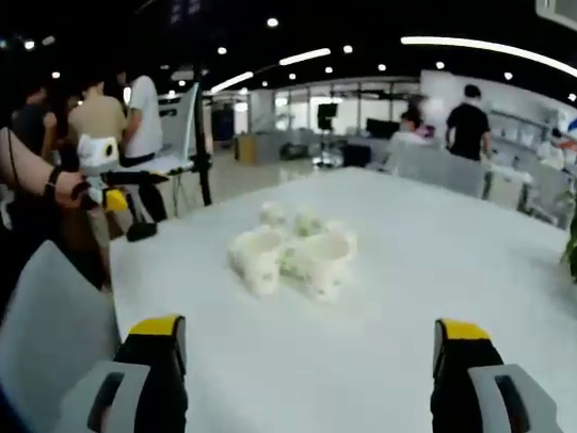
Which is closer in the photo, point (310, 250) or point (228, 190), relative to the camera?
point (310, 250)

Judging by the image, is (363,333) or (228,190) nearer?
(363,333)

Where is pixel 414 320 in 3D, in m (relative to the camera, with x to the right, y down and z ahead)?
(0.177, 0.149, 0.261)

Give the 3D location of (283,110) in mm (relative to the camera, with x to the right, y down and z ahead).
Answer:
(-174, -2689, 5291)

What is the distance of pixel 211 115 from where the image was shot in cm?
515.8

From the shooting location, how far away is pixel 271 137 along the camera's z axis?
198.57 inches

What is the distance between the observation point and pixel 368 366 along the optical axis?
20.9 centimetres

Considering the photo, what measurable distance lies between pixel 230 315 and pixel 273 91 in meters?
5.956

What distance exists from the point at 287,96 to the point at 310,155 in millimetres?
1685

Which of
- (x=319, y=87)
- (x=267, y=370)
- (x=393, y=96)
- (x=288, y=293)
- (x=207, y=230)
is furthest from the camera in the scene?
(x=319, y=87)

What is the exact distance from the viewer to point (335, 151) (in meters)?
4.975

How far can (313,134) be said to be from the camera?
525.2 cm

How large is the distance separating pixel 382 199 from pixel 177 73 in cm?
537.1

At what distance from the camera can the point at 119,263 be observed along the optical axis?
1.310 ft

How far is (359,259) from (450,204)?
1.813 ft

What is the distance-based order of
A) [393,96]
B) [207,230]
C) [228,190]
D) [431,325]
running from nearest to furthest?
[431,325] < [207,230] < [228,190] < [393,96]

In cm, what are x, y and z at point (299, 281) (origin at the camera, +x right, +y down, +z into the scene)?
(1.7, 10.8, 36.8)

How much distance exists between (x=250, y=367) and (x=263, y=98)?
5961mm

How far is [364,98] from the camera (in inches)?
189.89

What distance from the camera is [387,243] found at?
462mm

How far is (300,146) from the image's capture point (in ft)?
17.444

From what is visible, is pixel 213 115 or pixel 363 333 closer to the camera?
pixel 363 333

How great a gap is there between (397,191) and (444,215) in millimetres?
250
